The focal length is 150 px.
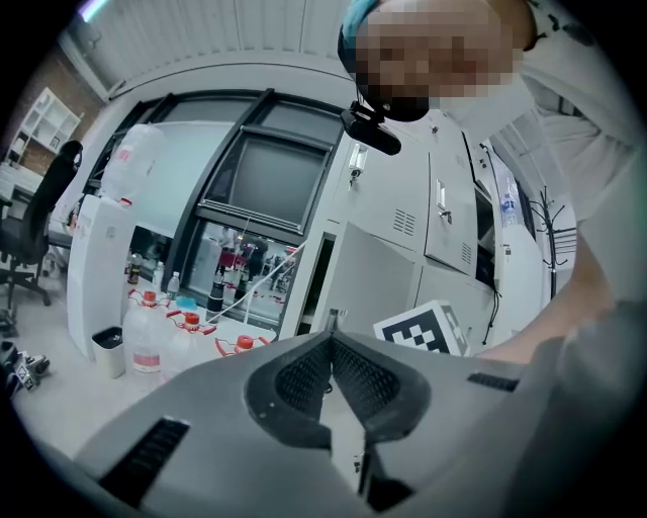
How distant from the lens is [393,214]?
0.385 metres

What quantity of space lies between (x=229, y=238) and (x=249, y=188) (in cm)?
42.5

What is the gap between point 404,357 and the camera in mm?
63

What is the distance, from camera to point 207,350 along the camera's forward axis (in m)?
0.420

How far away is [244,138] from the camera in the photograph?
1.051 m

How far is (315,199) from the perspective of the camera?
1.097 metres

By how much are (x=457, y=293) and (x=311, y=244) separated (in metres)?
0.492

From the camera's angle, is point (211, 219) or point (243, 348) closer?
point (243, 348)

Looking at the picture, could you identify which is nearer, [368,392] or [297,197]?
[368,392]

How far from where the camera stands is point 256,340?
613 millimetres

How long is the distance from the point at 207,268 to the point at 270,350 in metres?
1.323

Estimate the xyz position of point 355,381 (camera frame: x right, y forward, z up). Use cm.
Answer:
(1.7, 7.4, -7.3)

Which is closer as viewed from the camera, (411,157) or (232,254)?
(411,157)

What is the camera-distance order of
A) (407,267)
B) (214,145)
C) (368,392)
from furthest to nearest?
1. (214,145)
2. (407,267)
3. (368,392)

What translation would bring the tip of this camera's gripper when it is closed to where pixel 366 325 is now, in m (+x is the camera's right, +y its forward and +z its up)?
(0.074, 0.180, -0.084)

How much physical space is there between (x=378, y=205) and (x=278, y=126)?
1.579 m

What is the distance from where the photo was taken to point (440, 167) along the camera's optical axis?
445 mm

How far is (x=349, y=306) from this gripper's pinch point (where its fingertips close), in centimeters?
16.4

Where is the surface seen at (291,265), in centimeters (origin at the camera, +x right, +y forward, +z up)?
(-25.7, 110.8, -5.7)

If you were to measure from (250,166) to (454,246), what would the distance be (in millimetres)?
1464

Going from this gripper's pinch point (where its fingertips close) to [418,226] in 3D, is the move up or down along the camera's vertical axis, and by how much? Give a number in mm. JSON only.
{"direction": "up", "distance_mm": 146}

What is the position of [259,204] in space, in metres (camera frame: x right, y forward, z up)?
(-0.520, 1.090, 0.413)

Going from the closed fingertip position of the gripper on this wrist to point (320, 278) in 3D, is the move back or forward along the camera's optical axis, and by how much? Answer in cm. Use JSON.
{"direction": "forward", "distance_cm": 24.7}

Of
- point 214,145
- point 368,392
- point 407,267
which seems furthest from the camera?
point 214,145

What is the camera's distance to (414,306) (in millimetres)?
369

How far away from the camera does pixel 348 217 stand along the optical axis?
36.0 centimetres

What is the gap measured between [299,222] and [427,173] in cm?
88.2
